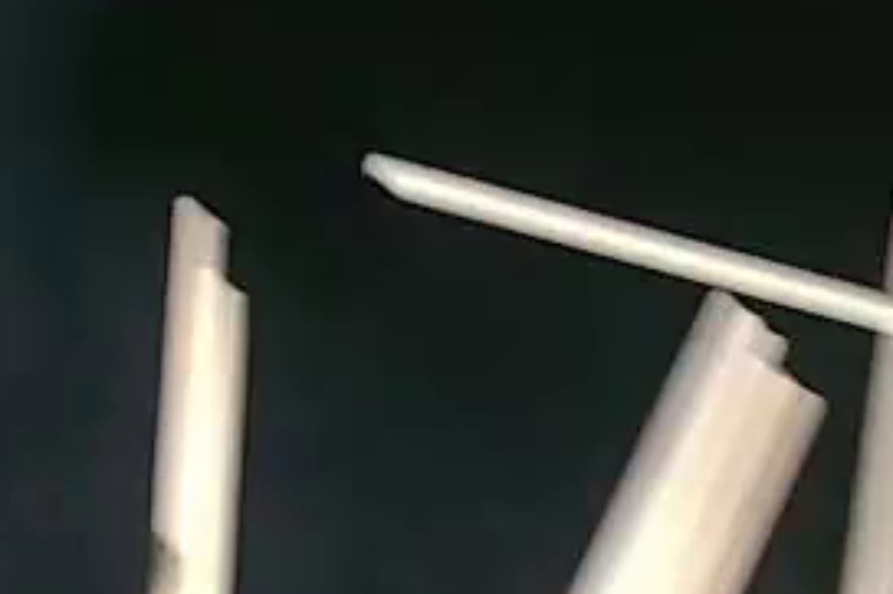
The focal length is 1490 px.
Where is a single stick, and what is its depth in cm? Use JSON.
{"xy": [195, 497], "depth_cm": 30.8}
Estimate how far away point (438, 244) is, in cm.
33.7
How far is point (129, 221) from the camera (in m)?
0.333
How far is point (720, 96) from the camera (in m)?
0.359
